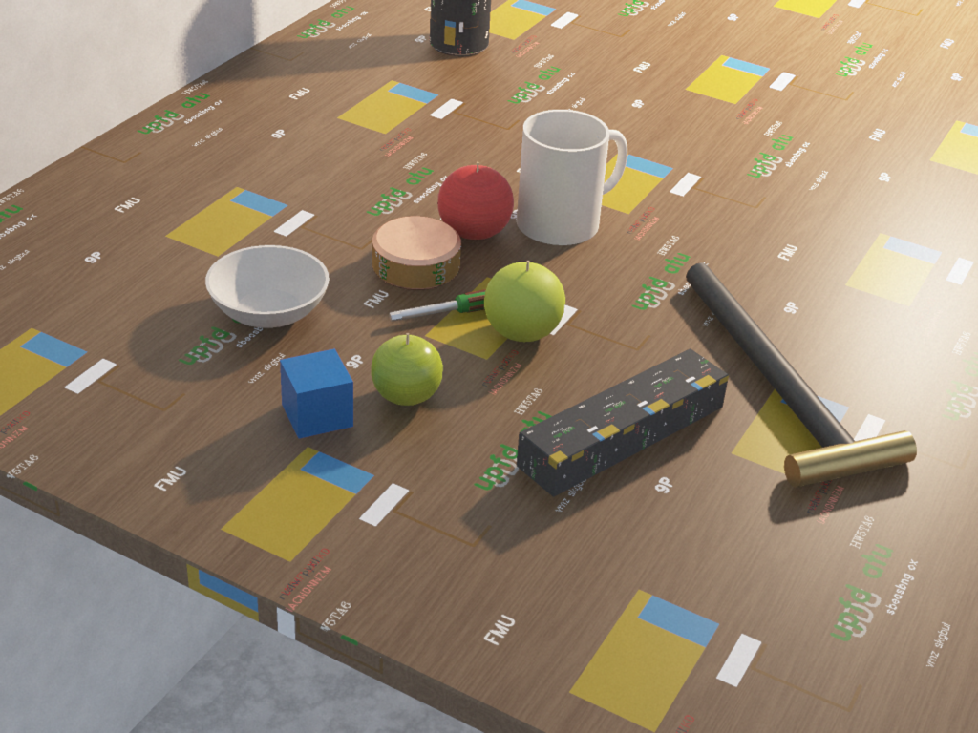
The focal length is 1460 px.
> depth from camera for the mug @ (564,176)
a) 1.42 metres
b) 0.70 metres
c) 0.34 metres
a
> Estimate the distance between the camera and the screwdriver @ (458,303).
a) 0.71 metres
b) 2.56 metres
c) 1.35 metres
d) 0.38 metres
c
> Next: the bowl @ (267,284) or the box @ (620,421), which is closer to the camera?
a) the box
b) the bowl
a
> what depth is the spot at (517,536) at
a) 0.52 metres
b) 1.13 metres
b
